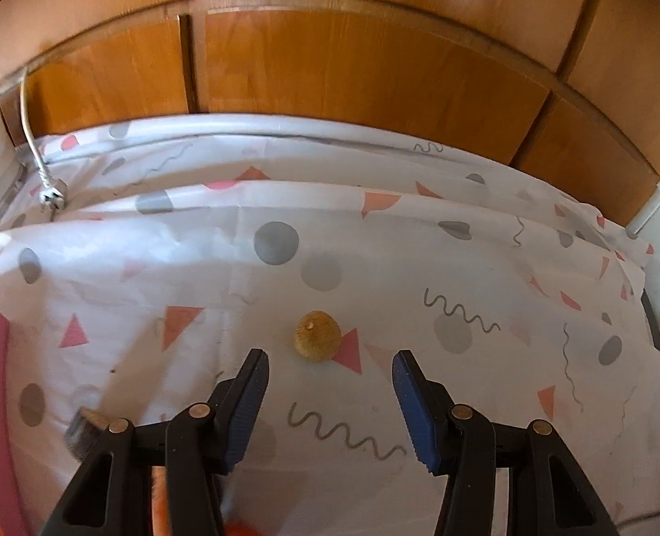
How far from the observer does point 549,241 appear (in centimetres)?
21.2

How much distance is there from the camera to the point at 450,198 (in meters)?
0.255

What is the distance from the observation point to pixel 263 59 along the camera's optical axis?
0.698 ft

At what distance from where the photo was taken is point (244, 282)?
0.581ft

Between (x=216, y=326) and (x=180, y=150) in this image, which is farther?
(x=180, y=150)

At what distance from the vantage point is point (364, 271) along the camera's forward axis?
195 mm

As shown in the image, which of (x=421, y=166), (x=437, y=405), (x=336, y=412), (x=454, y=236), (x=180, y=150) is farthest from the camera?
(x=421, y=166)

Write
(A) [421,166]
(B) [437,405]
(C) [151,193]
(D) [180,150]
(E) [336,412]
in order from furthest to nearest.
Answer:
(A) [421,166] > (D) [180,150] > (C) [151,193] > (E) [336,412] > (B) [437,405]

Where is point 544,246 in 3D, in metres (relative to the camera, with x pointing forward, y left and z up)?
(0.213, -0.201, 0.022)

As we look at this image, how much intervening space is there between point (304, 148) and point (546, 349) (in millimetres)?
274

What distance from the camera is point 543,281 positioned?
8.25 inches

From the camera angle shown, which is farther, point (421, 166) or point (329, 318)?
point (421, 166)

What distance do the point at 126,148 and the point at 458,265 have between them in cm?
34.9

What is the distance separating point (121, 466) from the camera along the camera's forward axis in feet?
0.143

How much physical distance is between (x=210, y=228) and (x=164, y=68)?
0.201 metres

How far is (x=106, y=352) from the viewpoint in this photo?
0.131m

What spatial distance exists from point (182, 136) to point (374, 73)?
0.200m

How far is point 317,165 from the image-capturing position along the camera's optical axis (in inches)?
9.47

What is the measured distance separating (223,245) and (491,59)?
30.4 centimetres

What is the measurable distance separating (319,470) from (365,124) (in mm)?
299

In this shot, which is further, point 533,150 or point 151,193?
point 533,150

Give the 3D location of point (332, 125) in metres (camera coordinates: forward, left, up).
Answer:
(0.260, -0.002, 0.142)

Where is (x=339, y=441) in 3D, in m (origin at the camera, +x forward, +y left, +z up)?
(0.131, -0.005, -0.092)
